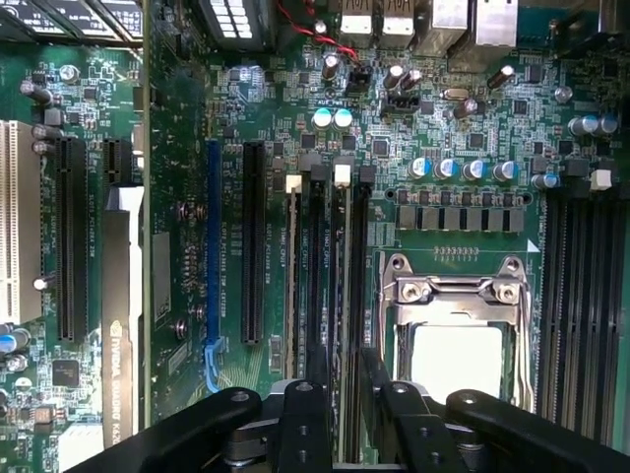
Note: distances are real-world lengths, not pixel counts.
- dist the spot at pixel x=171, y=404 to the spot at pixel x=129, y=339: 34 mm
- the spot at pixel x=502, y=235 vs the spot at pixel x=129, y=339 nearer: The spot at pixel x=129, y=339
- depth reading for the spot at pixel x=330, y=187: 175 mm
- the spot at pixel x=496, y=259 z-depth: 185 mm
